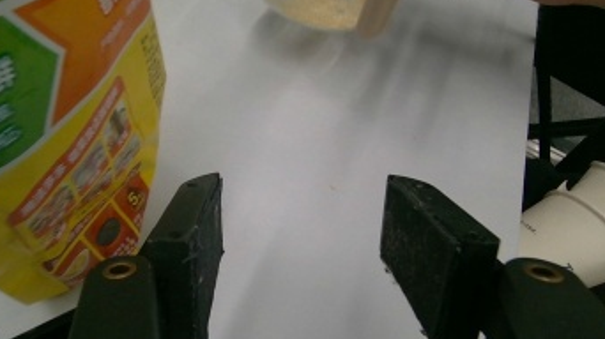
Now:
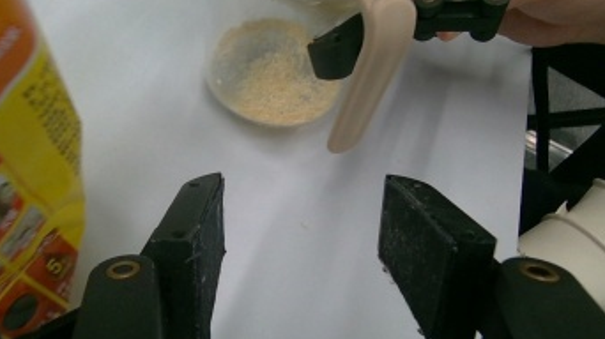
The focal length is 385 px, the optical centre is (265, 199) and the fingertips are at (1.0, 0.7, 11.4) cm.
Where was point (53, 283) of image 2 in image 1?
[132, 213]
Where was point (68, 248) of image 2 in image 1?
[143, 185]
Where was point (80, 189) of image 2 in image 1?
[157, 135]
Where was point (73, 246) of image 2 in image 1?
[146, 185]
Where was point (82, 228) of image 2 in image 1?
[153, 171]
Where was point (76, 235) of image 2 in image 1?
[149, 176]
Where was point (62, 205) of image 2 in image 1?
[147, 144]
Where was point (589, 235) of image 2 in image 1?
[590, 208]
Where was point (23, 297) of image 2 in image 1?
[111, 220]
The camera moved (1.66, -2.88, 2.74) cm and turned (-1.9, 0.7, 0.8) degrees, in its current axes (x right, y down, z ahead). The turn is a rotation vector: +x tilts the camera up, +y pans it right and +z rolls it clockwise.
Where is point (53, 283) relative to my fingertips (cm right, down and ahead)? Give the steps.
In image 1: (132, 213)
Lens distortion: small
Corrected for the turn = (132, 213) rotated by (1.9, -0.7, -0.8) degrees = (127, 202)
Shift in y = 202 - 283 = -81 px
Pixels from centre = 202 - 199 = 3 px
Depth = (focal length × move down - pixels from centre × move ahead) / shift = (385 × (-2.88) - 3 × 2.74) / (-81) = (-1108.8 - 8.22) / (-81) = -1117.02 / (-81) = 13.8 cm
Right of the camera = (x - centre x) × depth / focal length = (53 - 265) × 13.8 / 385 = -7.6 cm
Down from the camera = (y - centre y) × depth / focal length = (283 - 199) × 13.8 / 385 = 3.0 cm
Offset = (right, down, depth) - fingertips = (-7.6, 3.0, 13.8) - (1.0, 0.7, 11.4) = (-8.6, 2.3, 2.4) cm
Would closing now pinch that exact spot? no
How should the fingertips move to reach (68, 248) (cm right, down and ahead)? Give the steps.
In image 1: (143, 185)
Lens distortion: small
Corrected for the turn = (143, 185) rotated by (1.9, -0.7, -0.8) degrees = (137, 174)
Shift in y = 174 - 248 = -74 px
Pixels from centre = 174 - 199 = -25 px
Depth = (focal length × move down - pixels from centre × move ahead) / shift = (385 × (-2.88) - (-25) × 2.74) / (-74) = (-1108.8 - (-68.5)) / (-74) = -1040.3 / (-74) = 14.1 cm
Right of the camera = (x - centre x) × depth / focal length = (68 - 265) × 14.1 / 385 = -7.2 cm
Down from the camera = (y - centre y) × depth / focal length = (248 - 199) × 14.1 / 385 = 1.8 cm
Offset = (right, down, depth) - fingertips = (-7.2, 1.8, 14.1) - (1.0, 0.7, 11.4) = (-8.2, 1.1, 2.7) cm
Would closing now pinch that exact spot? no
